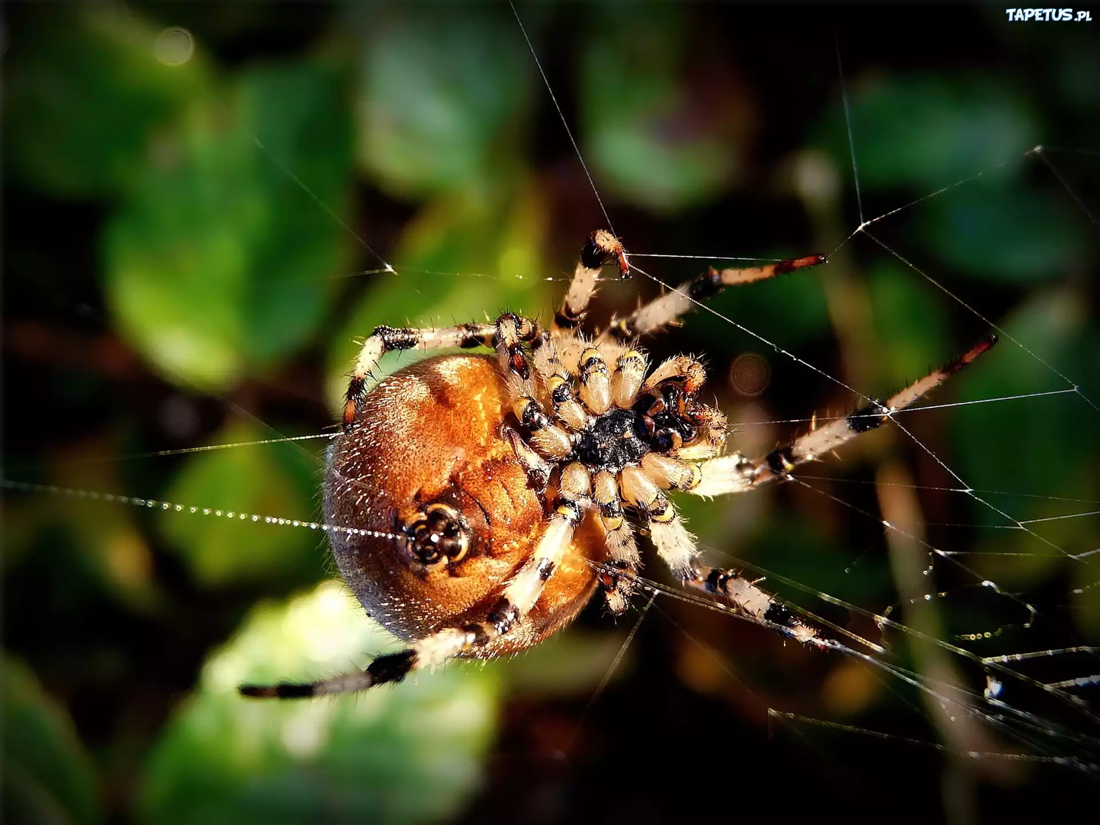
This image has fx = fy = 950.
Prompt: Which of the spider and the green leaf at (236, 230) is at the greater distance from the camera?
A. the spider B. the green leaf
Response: B

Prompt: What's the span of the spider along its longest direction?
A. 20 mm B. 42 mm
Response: B

